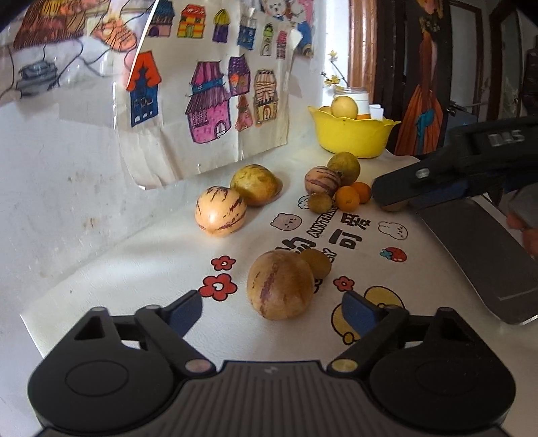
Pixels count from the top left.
Operator: Approaching the pale striped fruit seen at [220, 211] to sweep it over to the purple-striped fruit seen at [321, 180]: come at it from the right or left, in camera terms?
Robot: left
Operator: If a person looks straight into the lens, is the pale striped fruit seen at [220, 211] on their right side relative to the purple-striped fruit seen at [321, 180]?
Robot: yes
